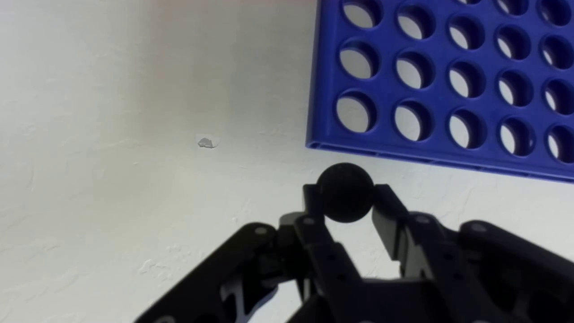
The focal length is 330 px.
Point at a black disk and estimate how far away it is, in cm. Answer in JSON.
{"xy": [345, 192], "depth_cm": 16.6}
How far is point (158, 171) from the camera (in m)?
0.27
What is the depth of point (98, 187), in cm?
25.4
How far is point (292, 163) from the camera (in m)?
0.30
